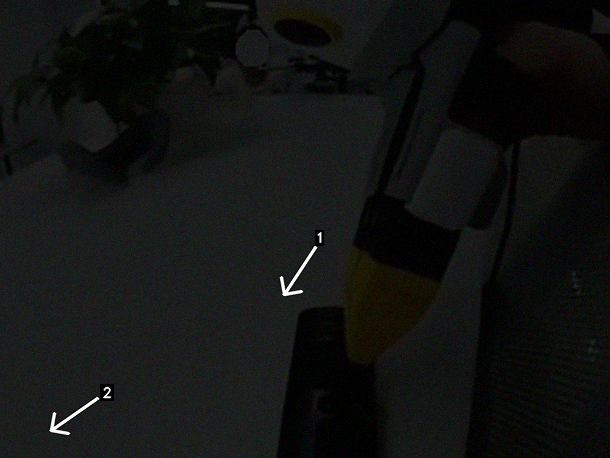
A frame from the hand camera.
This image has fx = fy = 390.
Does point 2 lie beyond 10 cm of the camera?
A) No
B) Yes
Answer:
B) Yes
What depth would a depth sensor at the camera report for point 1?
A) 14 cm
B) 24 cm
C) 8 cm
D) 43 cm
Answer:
B) 24 cm
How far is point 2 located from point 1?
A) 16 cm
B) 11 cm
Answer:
A) 16 cm
